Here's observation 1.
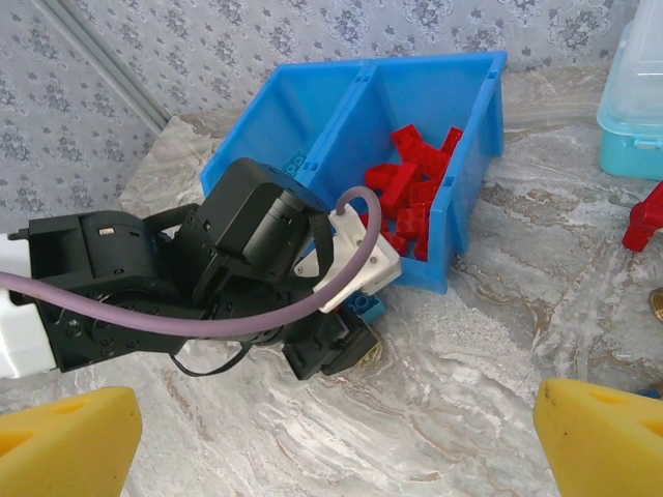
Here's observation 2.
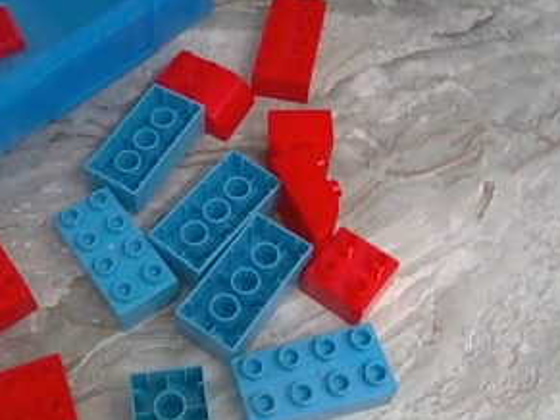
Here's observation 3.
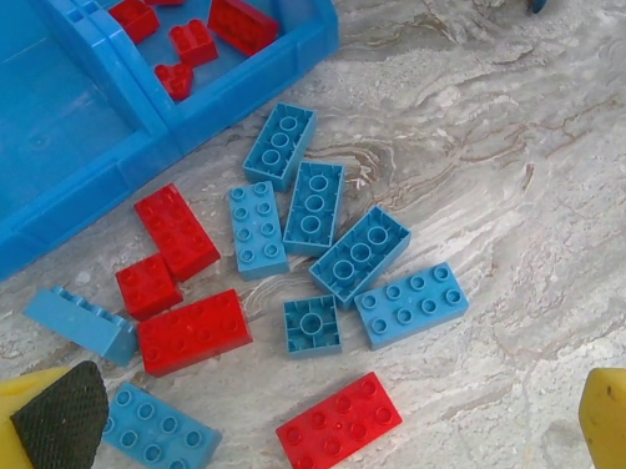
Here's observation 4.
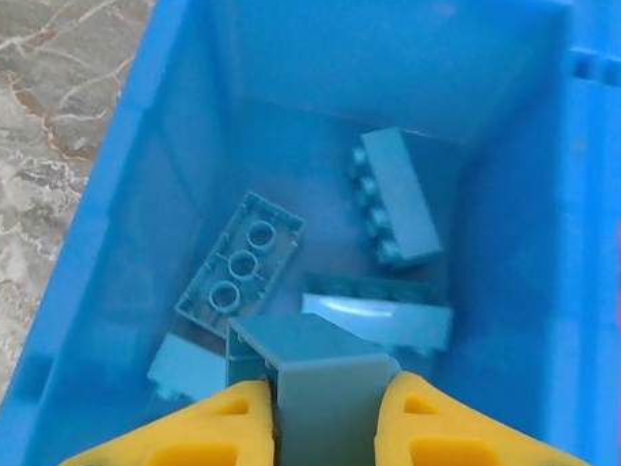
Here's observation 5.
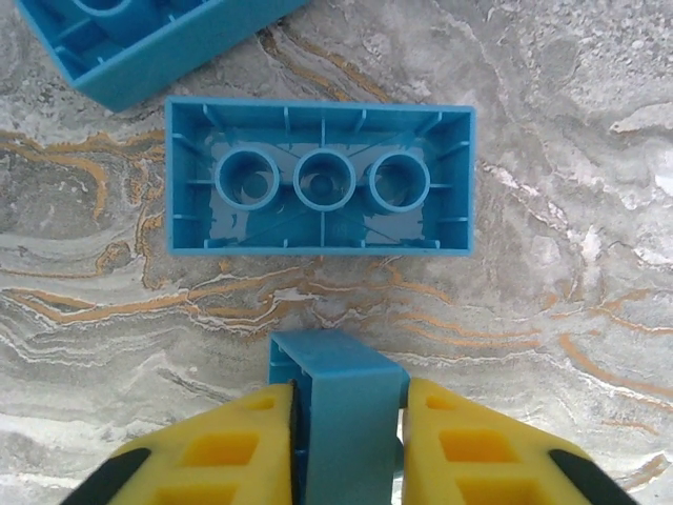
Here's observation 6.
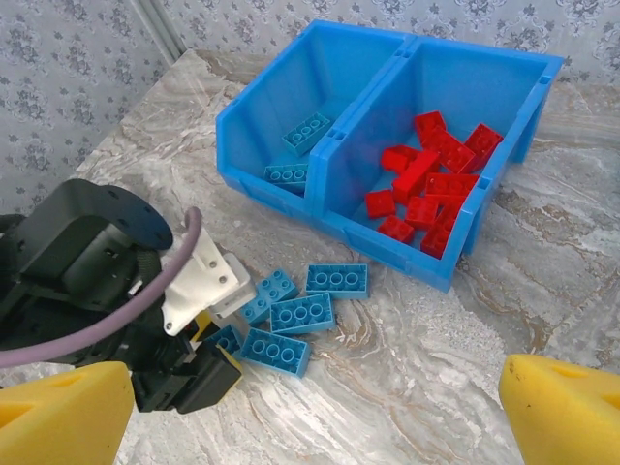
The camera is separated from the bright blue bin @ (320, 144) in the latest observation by 37.3 centimeters.
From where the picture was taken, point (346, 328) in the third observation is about 31.4 centimeters away.
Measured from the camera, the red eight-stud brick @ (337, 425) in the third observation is 27.1 centimeters away.
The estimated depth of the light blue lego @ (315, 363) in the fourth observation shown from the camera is 8.0 centimeters.
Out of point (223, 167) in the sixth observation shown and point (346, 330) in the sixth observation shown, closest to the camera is point (346, 330) in the sixth observation shown.
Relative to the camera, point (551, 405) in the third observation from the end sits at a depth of 14.5 centimeters.
